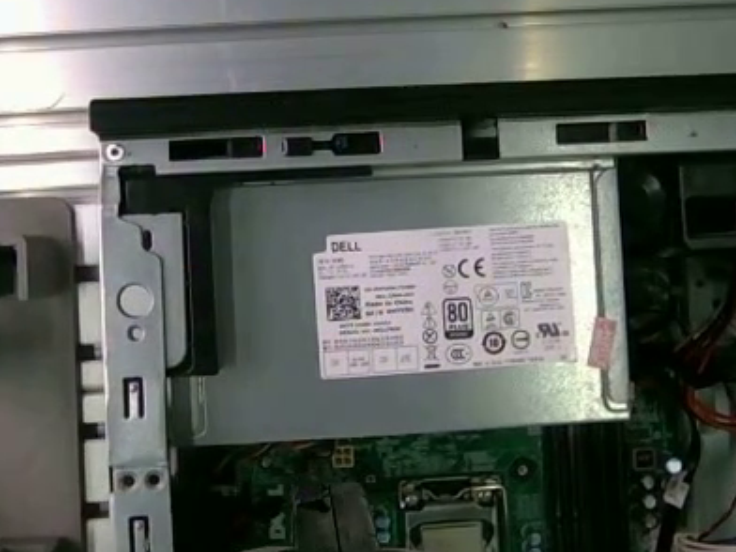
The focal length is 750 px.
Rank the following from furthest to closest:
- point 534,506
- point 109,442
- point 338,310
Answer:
point 534,506, point 338,310, point 109,442

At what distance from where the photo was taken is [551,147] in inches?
8.62

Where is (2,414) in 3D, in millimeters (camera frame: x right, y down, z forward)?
(-181, 69, 355)

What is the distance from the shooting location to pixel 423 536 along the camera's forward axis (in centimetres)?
36.6

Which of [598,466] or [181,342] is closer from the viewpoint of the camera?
[181,342]

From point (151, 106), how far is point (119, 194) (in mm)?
26

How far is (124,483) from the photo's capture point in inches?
7.91

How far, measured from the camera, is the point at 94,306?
1.195ft

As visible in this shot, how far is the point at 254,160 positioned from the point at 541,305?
0.096 metres

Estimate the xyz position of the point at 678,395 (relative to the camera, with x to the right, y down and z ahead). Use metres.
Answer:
(0.141, 0.054, 0.362)

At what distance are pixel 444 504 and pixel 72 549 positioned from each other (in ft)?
0.602

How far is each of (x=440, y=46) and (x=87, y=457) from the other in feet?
0.906

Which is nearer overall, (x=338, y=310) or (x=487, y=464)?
(x=338, y=310)

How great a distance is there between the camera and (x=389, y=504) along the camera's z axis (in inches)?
14.46

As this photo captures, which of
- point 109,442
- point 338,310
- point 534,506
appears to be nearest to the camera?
point 109,442

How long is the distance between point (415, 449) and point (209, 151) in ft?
0.701

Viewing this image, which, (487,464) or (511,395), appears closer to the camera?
(511,395)

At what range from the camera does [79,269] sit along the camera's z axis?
362 mm

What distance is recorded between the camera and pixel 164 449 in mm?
202

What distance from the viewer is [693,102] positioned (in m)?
0.223

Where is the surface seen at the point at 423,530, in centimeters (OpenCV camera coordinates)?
(2.5, 12.0, 36.7)

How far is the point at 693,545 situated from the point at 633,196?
0.199 metres

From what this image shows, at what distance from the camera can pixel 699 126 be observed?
0.224m
